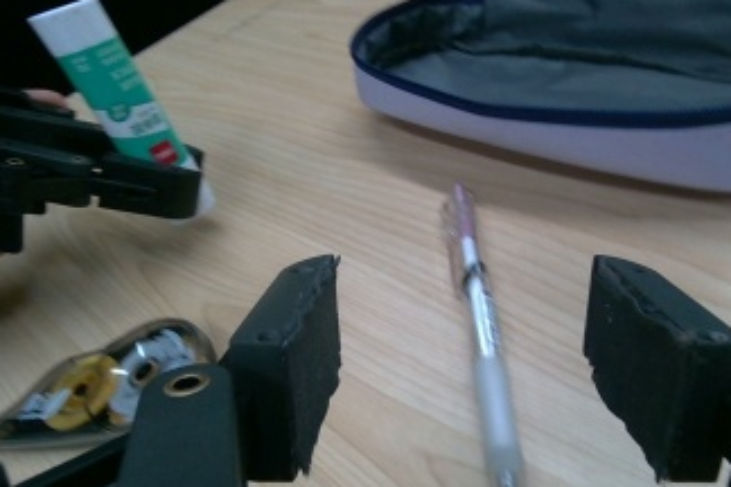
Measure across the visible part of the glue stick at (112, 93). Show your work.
True size ≈ 2.4 cm
Endpoints: (92, 107), (140, 75)
Apparent size = sqrt((140 - 92)^2 + (107 - 75)^2) = 58 px
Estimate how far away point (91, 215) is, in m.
0.29
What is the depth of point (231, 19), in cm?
46.2
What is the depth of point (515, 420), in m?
0.15
